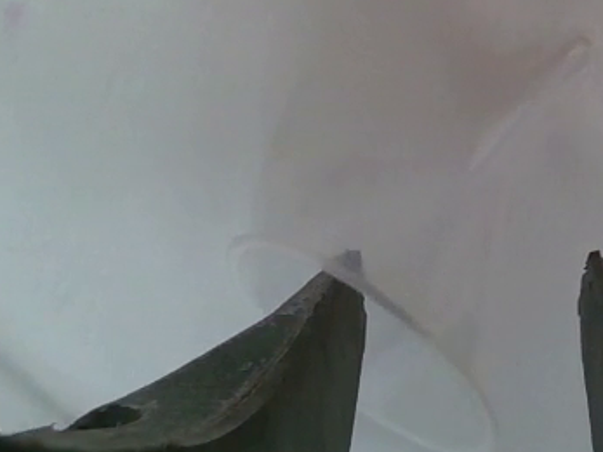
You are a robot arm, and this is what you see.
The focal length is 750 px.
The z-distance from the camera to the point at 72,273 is 16.8 cm.
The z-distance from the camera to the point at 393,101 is 17.8 cm.
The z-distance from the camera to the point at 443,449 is 18.6 cm.
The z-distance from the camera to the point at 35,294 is 16.7 cm.
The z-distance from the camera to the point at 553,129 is 18.6 cm.
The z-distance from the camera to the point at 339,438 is 12.2 cm.
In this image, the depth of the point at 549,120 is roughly 18.5 cm.
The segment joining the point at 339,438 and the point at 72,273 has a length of 7.3 cm.
